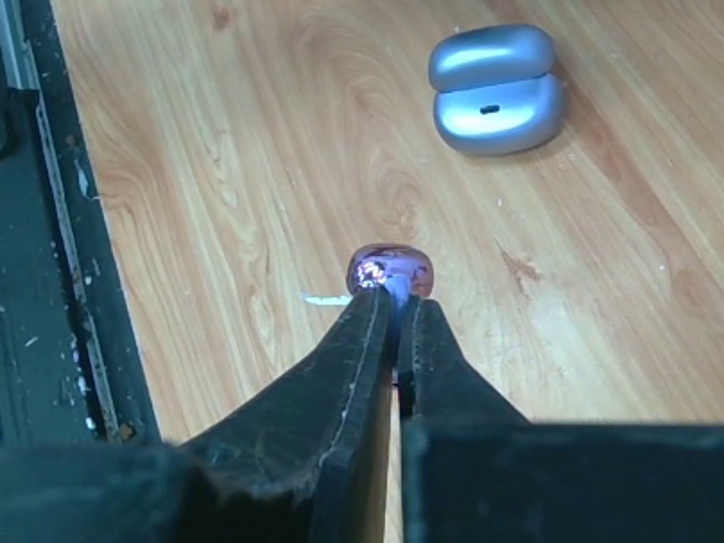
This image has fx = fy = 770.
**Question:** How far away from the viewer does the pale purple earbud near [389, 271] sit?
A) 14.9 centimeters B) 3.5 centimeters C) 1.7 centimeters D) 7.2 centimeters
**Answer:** A

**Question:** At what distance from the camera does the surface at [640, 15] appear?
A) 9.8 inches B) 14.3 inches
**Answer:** B

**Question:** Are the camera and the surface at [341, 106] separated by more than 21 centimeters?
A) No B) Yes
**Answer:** B

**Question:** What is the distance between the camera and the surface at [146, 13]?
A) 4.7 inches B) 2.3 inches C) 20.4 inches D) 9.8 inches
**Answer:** C

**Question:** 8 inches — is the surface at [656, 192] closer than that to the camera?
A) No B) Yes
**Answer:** A

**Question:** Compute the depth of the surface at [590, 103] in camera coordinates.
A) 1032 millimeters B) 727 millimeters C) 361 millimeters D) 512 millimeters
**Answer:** C

